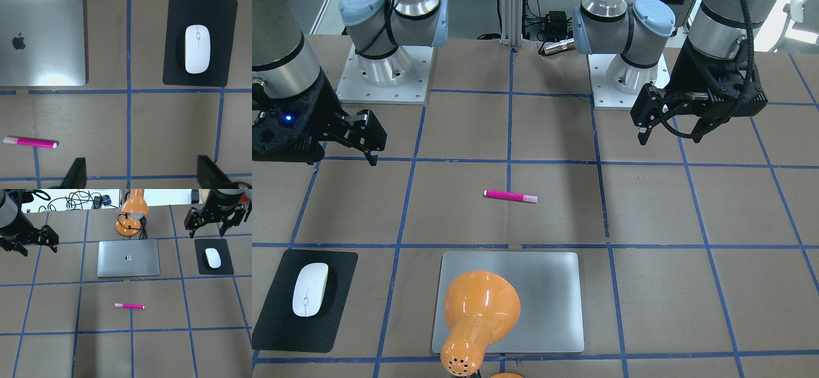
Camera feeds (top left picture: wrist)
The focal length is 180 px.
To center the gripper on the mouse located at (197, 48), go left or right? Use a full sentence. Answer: Relative to the gripper, the mouse located at (197, 48) is on the right.
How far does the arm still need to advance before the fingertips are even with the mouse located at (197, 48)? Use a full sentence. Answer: The forward distance from the fingertips along the gripper's pointing direction to the mouse located at (197, 48) is 27.0 cm.
